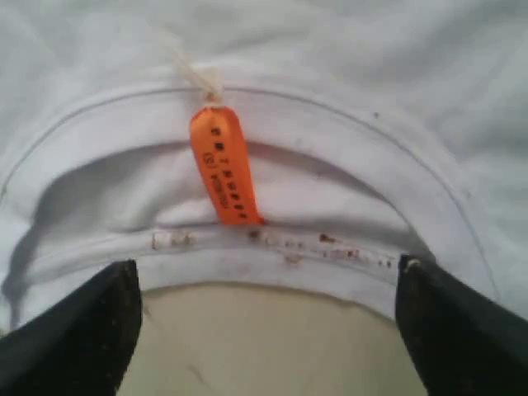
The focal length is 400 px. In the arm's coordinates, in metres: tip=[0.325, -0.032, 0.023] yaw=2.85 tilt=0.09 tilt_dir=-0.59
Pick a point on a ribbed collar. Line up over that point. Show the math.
Ribbed collar: pixel (330, 132)
Where the gripper would land: (275, 230)
Gap right in the picture ≈ 0.019 m
Gap up in the picture ≈ 0.038 m
Picture right, in the arm's axes = (cos(yaw), sin(yaw)) = (cos(2.85), sin(2.85)) = (-0.958, 0.287)
Picture up, in the arm's axes = (-sin(yaw), cos(yaw)) = (-0.287, -0.958)
Move = gap right * picture right + gap up * picture up = 0.019 * (-0.958, 0.287) + 0.038 * (-0.287, -0.958) = (-0.029, -0.031) m
New position = tip + move = (0.325, -0.032) + (-0.029, -0.031) = (0.296, -0.063) m
Distance to move = sqrt((-0.029)^2 + (-0.031)^2) = 0.042 m
Already lined up (within 0.02 m)? 0.042 >= 0.02, so no
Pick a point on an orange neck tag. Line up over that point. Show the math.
Orange neck tag: pixel (223, 173)
Where the gripper would land: (275, 230)
Gap right in the picture ≈ -0.017 m
Gap up in the picture ≈ 0.026 m
Picture right, in the arm's axes = (cos(yaw), sin(yaw)) = (cos(2.85), sin(2.85)) = (-0.958, 0.287)
Picture up, in the arm's axes = (-sin(yaw), cos(yaw)) = (-0.287, -0.958)
Move = gap right * picture right + gap up * picture up = -0.017 * (-0.958, 0.287) + 0.026 * (-0.287, -0.958) = (0.009, -0.030) m
New position = tip + move = (0.325, -0.032) + (0.009, -0.030) = (0.334, -0.062) m
Distance to move = sqrt(0.009^2 + (-0.030)^2) = 0.031 m
Already lined up (within 0.02 m)? 0.031 >= 0.02, so no
